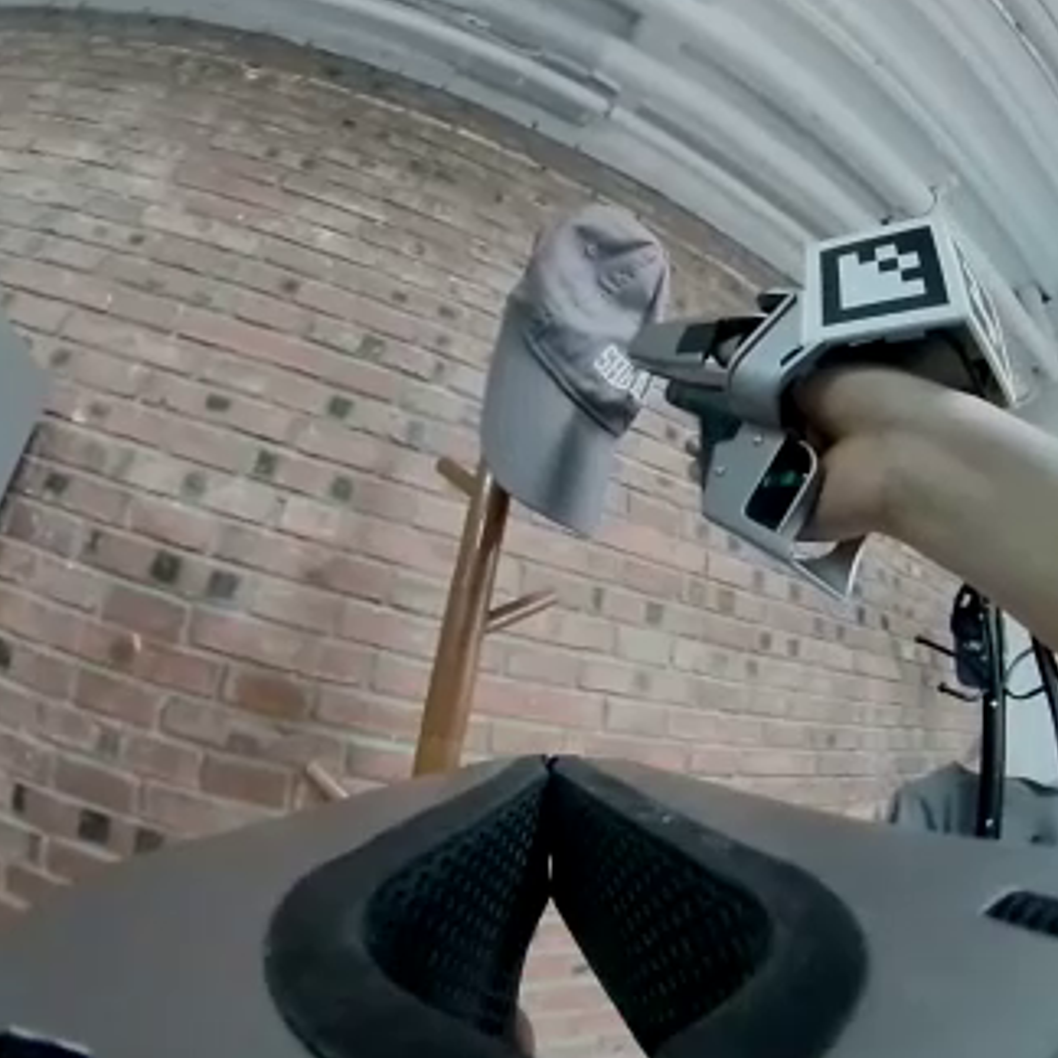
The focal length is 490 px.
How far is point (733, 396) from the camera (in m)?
0.208
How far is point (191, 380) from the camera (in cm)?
61.2
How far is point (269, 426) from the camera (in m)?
0.647
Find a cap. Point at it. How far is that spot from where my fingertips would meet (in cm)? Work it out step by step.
Where the fingertips would meet: pixel (578, 747), depth ≈ 11.0 cm
Cap: pixel (563, 377), depth ≈ 31.0 cm
Ahead = object depth - fingertip depth = 31.0 - 11.0 = 20.0 cm
Right of the fingertips ≈ 0.4 cm
Down from the fingertips ≈ -14.7 cm
Distance = sqrt(ahead^2 + right^2 + down^2) = sqrt(20.0^2 + 0.4^2 + (-14.7)^2) = 24.8 cm
